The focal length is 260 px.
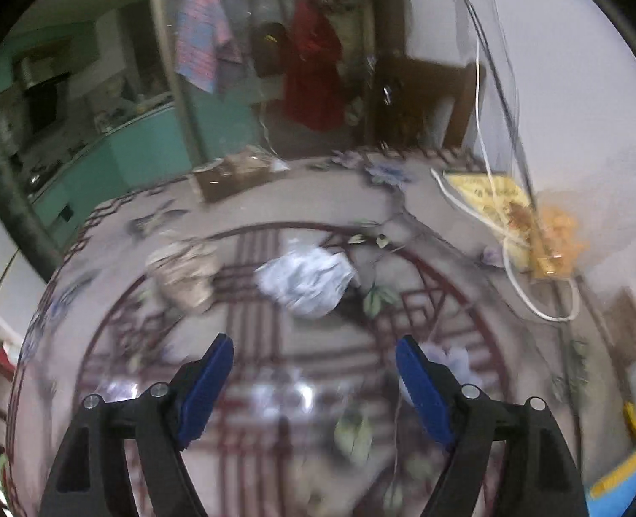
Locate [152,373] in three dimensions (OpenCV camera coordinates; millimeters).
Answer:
(-151, 103, 185)

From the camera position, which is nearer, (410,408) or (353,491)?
(353,491)

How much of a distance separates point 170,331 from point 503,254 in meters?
0.375

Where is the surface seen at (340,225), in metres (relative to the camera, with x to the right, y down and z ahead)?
(0.027, -0.039, 0.306)

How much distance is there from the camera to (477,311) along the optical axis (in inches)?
8.19

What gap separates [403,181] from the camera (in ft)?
1.229

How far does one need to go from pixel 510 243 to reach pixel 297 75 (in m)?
0.729

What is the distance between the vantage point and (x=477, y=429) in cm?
5.1

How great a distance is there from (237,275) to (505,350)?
0.273 metres

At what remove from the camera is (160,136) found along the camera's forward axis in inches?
75.44

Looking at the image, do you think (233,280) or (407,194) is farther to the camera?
(407,194)

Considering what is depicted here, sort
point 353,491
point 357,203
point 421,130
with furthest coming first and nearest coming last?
point 421,130 > point 357,203 > point 353,491

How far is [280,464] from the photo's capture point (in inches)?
5.34

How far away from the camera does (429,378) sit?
0.077m

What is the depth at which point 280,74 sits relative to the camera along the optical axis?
676mm

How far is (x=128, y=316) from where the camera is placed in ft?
0.760

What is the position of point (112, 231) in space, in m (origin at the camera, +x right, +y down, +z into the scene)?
(-0.372, -0.055, 0.360)

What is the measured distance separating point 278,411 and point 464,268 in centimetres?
22.6

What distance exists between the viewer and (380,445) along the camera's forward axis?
141 mm

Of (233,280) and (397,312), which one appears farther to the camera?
(233,280)

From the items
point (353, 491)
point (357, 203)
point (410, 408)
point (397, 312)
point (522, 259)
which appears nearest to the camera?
point (353, 491)

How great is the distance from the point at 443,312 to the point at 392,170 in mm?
269

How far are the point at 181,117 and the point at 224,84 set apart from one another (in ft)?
0.725
